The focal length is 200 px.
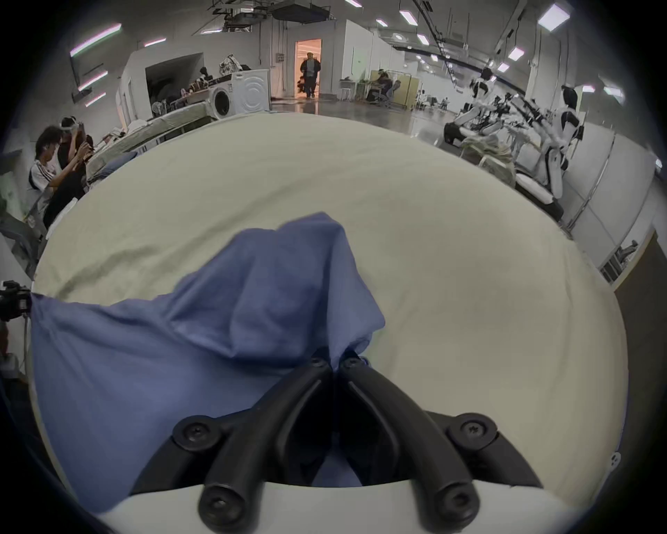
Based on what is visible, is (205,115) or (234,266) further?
(205,115)

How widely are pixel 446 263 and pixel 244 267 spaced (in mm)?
188

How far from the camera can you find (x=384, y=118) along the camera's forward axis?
3221 millimetres

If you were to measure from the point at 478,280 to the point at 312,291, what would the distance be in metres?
0.176

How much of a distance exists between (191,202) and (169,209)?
0.039 m

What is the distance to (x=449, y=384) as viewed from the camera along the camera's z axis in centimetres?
11.3

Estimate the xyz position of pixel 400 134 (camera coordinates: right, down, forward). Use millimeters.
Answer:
(222, -439, 537)

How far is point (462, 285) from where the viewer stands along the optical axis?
169 mm

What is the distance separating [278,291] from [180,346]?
82 mm

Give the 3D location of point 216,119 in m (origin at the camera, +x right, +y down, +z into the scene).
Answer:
(-1.059, -1.339, 1.251)

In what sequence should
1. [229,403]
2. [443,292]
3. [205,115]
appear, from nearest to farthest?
[229,403] < [443,292] < [205,115]

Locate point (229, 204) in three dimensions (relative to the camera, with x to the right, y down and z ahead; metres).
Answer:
(-0.130, -0.078, 0.218)

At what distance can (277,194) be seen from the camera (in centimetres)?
23.5

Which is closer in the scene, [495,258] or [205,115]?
[495,258]

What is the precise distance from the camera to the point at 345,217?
214 millimetres

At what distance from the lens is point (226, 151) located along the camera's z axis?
349mm

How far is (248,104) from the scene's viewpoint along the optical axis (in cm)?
170.9

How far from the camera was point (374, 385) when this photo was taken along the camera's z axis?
7.4 centimetres

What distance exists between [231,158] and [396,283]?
0.376 metres

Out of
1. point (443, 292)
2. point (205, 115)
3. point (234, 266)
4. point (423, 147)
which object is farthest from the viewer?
point (205, 115)

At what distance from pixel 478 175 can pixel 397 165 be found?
0.920 ft

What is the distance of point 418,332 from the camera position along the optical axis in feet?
0.455

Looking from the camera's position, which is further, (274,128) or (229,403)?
(274,128)
